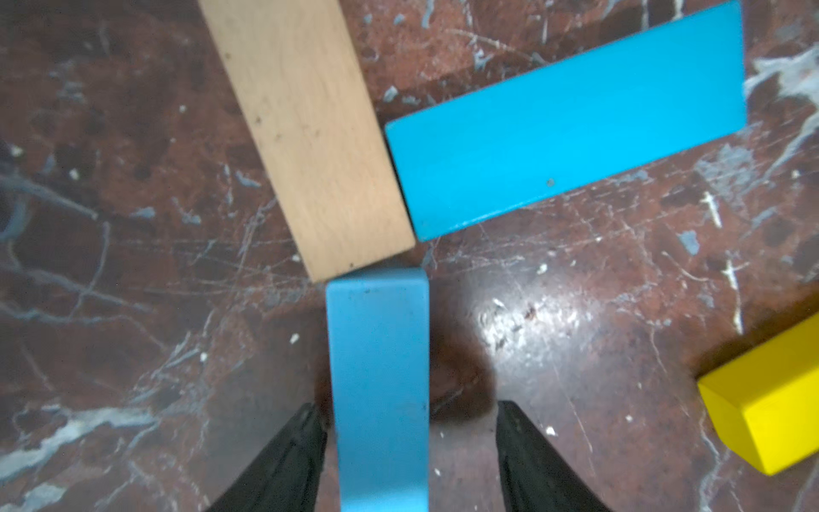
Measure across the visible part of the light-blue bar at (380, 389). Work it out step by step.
Actual span ≈ 2.9 cm
Opposite edges: (332, 389), (429, 389)
Apparent span = 429 - 332 = 97 px
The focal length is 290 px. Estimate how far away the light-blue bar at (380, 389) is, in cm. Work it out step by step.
Distance = focal length * actual span / apparent span = 290 * 2.9 / 97 = 8.7 cm
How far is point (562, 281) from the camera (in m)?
0.096
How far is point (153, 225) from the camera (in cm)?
8.7
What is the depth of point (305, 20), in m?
0.065
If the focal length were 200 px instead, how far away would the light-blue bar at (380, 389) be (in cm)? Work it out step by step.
Distance = focal length * actual span / apparent span = 200 * 2.9 / 97 = 6.0 cm
